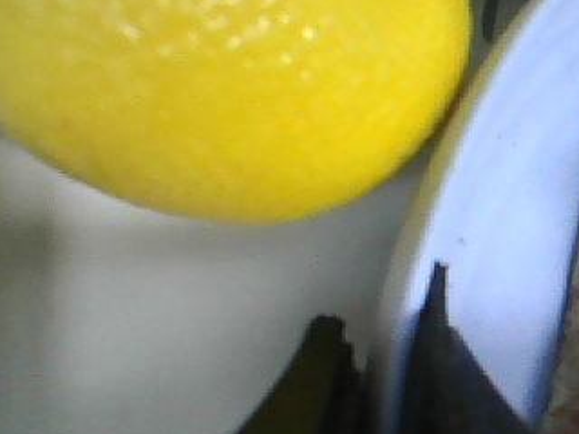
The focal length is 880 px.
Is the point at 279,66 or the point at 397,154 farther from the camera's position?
the point at 397,154

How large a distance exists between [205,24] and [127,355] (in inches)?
2.59

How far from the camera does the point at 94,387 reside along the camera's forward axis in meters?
0.14

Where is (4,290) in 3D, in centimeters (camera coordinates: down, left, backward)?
(1.1, 4.2, -13.9)

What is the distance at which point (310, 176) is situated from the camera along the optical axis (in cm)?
11.7

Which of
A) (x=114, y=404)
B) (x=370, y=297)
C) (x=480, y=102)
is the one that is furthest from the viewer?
(x=370, y=297)

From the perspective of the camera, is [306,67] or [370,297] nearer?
[306,67]

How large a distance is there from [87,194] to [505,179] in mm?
77

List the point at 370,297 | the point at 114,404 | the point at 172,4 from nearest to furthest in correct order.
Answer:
the point at 172,4, the point at 114,404, the point at 370,297

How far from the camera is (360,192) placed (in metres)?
0.13

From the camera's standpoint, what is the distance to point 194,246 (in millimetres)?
154

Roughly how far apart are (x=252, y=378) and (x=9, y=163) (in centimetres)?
5.3

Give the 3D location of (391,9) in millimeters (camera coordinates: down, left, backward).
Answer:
(-27, -13, -115)

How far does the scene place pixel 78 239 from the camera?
5.69 inches

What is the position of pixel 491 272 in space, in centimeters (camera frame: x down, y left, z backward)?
(1.1, -3.9, -16.8)

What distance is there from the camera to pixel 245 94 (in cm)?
10.5

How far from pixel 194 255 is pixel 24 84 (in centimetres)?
5.6

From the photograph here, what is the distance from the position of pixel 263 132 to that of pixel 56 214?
0.157 feet

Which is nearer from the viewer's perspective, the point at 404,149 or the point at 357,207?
the point at 404,149

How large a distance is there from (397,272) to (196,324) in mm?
47

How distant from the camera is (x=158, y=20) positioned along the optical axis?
0.10 m

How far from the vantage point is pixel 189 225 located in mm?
153

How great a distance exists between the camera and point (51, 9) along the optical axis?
9.8cm
